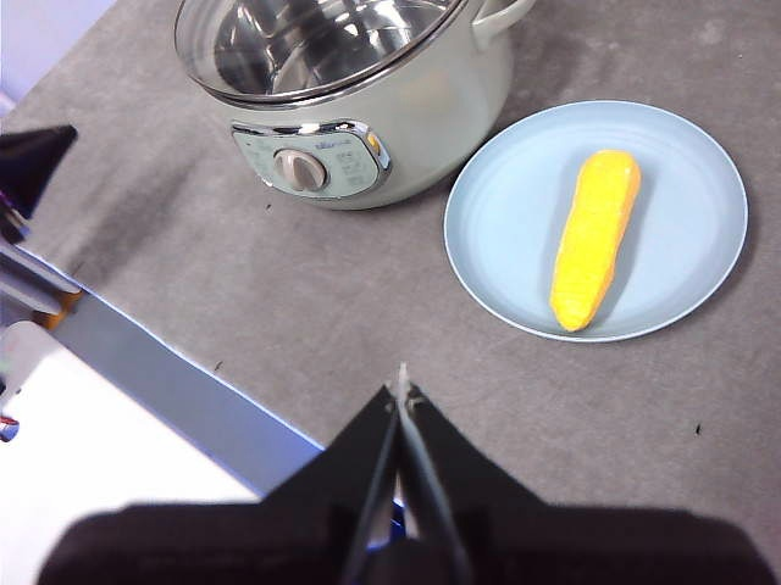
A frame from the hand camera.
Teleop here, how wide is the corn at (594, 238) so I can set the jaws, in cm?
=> 3.6 centimeters.
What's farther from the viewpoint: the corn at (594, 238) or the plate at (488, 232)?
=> The plate.
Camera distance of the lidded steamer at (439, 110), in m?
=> 0.384 meters.
